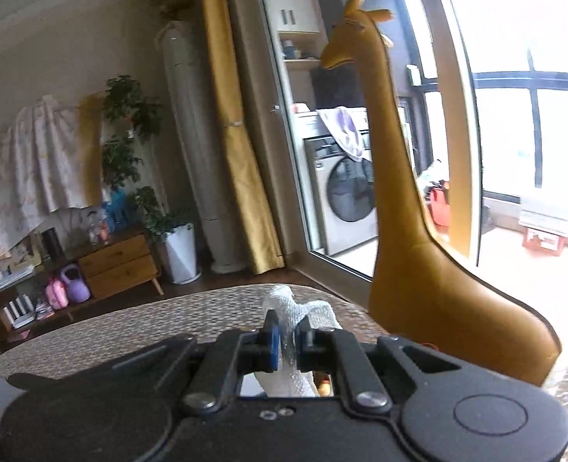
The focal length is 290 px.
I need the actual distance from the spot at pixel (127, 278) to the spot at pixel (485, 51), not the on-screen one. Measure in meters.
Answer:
It's about 3.06 meters.
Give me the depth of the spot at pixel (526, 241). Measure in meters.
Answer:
Approximately 1.51 meters.
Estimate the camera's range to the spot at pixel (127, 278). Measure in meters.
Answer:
Around 1.69 meters.
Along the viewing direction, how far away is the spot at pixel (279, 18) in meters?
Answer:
About 1.80 meters.
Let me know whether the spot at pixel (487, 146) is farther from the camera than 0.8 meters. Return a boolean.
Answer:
true
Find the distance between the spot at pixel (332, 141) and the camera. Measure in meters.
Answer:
Estimated at 1.81 meters.
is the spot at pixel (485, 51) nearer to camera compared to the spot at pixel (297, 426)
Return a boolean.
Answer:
false
